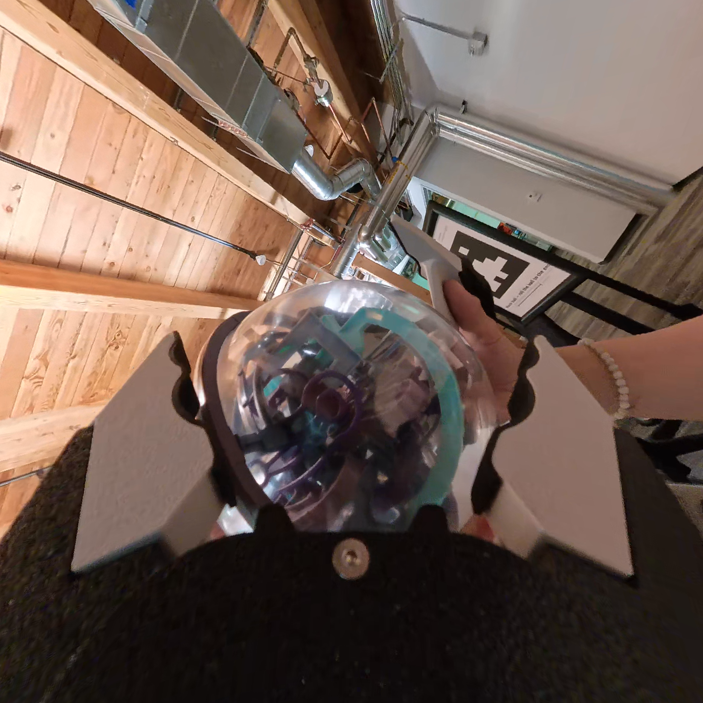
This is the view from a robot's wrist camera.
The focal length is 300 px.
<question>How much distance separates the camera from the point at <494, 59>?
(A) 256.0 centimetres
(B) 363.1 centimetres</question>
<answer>A</answer>
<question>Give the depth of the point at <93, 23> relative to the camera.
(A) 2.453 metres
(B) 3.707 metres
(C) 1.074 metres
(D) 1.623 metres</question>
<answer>D</answer>
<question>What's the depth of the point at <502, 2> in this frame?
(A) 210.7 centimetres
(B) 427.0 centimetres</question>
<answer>A</answer>
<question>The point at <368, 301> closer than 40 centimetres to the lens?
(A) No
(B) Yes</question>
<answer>B</answer>
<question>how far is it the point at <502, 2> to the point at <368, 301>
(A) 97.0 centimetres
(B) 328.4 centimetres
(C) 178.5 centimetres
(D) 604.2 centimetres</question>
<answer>B</answer>
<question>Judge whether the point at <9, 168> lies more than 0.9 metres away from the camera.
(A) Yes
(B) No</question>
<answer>A</answer>
